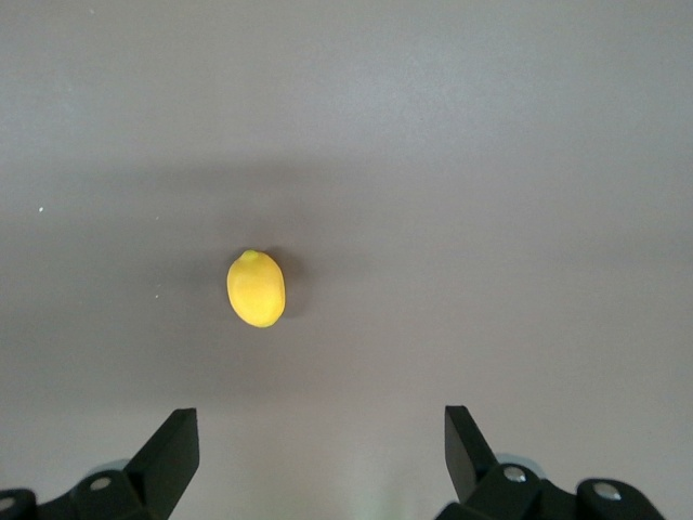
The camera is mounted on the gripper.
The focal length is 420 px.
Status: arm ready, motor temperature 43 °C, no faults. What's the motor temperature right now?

43 °C.

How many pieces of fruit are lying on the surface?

Just one.

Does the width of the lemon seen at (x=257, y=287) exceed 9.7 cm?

No.

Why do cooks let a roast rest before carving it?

Resting lets the juices settle back into the meat, so less runs out when it's cut.

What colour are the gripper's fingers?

Black.

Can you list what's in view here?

A yellow lemon on a plain grey surface, with two black gripper fingers at the bottom edge.

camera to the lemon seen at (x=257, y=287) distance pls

Estimated at 45.4 cm.

